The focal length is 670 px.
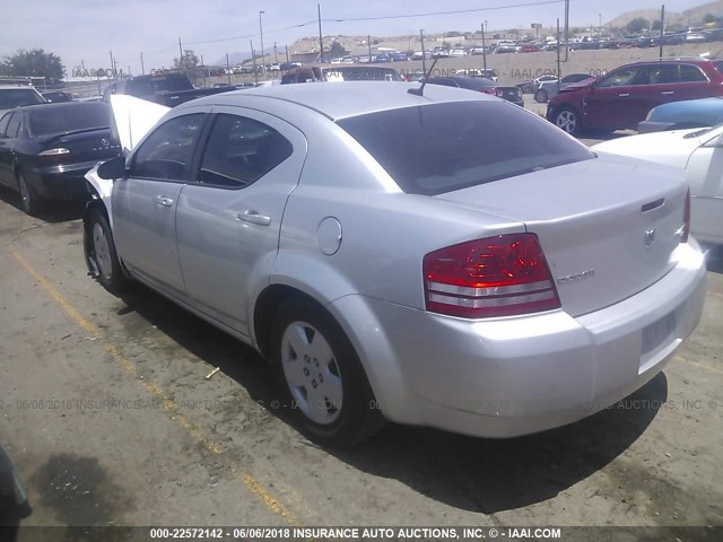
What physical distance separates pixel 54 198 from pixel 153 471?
6.61 metres

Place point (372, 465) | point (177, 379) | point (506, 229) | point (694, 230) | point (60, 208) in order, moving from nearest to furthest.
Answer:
1. point (506, 229)
2. point (372, 465)
3. point (177, 379)
4. point (694, 230)
5. point (60, 208)

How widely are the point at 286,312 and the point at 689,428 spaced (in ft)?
6.76

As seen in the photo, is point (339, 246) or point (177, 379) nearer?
point (339, 246)

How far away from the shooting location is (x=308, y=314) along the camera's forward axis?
10.1ft

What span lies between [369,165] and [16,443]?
2.33 meters

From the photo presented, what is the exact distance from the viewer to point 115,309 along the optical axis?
5.36 metres

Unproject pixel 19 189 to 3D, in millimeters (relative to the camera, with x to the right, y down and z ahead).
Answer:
(-4886, -1171, 9570)

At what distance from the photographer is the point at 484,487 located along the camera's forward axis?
9.57 ft

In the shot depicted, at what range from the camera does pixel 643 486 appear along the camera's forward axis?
2873 mm

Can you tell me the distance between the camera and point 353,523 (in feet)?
8.98

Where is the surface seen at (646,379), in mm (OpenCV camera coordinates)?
(1231, 470, 2889)

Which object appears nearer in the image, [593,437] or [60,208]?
[593,437]

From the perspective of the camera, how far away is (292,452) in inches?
128

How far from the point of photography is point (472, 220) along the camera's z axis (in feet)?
8.27

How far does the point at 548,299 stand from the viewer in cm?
254

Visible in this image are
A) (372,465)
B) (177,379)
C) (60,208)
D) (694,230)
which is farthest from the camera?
(60,208)

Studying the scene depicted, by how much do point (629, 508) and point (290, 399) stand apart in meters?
1.66

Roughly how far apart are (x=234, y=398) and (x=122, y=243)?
177 cm

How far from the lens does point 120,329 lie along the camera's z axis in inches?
195

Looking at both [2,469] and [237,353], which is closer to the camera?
[2,469]

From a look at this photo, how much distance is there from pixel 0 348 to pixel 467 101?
3624mm

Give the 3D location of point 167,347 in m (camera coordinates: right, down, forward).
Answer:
(-1.31, 0.52, 4.54)
